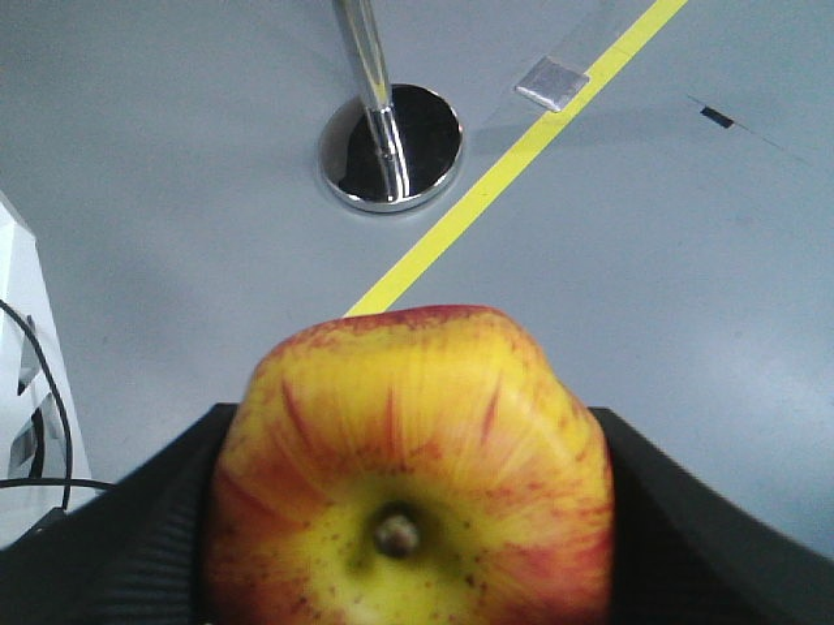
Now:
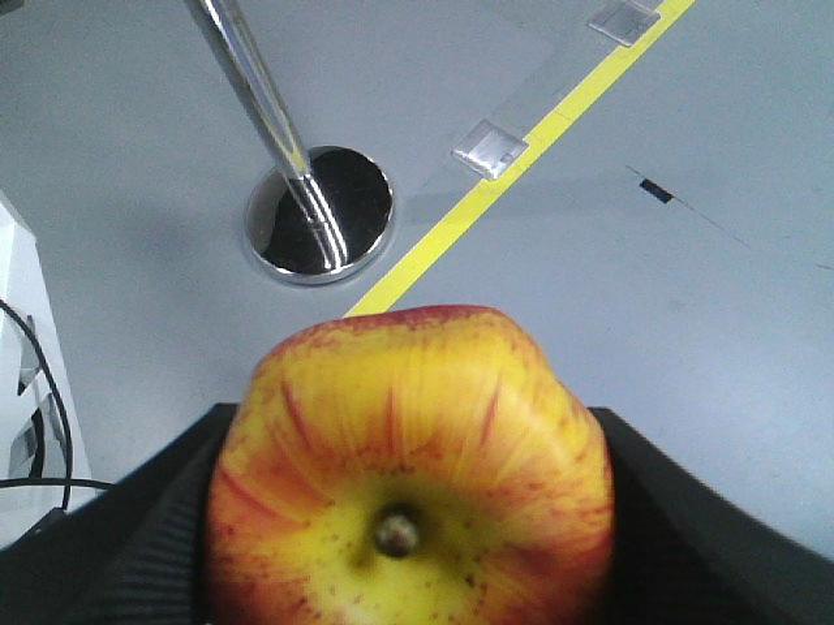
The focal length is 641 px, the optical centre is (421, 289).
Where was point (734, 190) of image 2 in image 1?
[793, 115]
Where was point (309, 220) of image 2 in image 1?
[381, 152]
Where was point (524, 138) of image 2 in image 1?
[585, 73]
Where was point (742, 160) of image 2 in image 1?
[799, 88]
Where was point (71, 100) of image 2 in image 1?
[133, 50]
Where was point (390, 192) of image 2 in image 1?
[458, 125]
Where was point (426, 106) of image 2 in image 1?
[486, 46]
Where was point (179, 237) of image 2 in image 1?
[250, 173]
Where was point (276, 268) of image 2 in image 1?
[349, 196]
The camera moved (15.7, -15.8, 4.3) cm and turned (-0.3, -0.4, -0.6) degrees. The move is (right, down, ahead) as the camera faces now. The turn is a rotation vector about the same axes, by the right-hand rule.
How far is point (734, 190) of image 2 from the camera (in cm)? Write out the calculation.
Same point in image 1: (793, 115)
Lens distortion: small
Corrected for the turn = (793, 115) rotated by (0.3, 0.4, 0.6) degrees = (801, 115)
Parallax in y = 115 - 190 = -75 px
Pixels from centre = 115 - 289 = -174 px
Depth = (focal length * move down - pixels from centre * move ahead) / parallax = (641 * (-15.8) - (-174) * 4.3) / (-75) = (-10127.8 - (-748.2)) / (-75) = -9379.6 / (-75) = 125.1 cm
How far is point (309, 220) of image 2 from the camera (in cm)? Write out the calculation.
Same point in image 1: (381, 152)
Lens distortion: small
Corrected for the turn = (381, 152) rotated by (0.3, 0.4, 0.6) degrees = (387, 148)
Parallax in x = 387 - 309 = 78 px
Pixels from centre = 387 - 421 = -34 px
Depth = (focal length * move right - pixels from centre * move ahead) / parallax = (641 * 15.7 - (-34) * 4.3) / 78 = (10063.7 - (-146.2)) / 78 = 10209.9 / 78 = 130.9 cm
